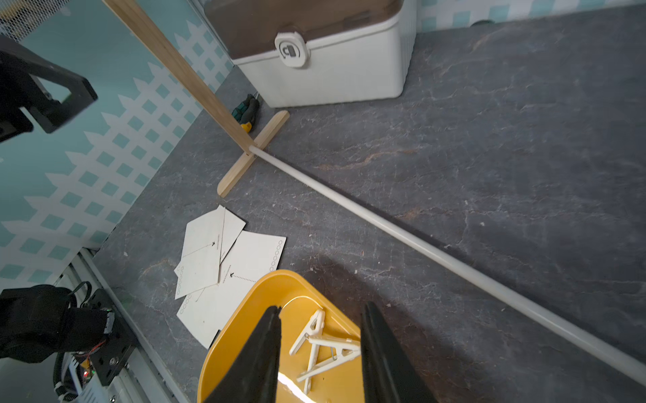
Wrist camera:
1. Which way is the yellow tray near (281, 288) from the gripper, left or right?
I'd say left.
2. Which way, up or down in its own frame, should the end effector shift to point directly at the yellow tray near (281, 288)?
Shift down.
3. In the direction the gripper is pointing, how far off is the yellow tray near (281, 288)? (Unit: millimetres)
I'd say 150 millimetres.
